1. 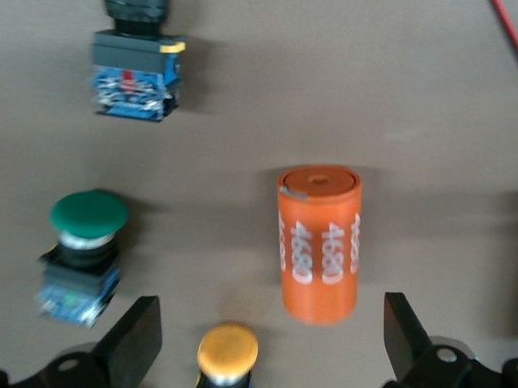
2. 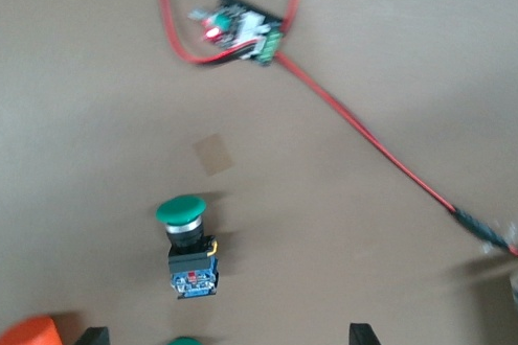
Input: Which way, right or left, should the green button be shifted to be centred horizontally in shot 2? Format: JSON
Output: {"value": "right"}
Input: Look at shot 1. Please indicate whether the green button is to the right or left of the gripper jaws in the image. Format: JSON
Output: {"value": "left"}
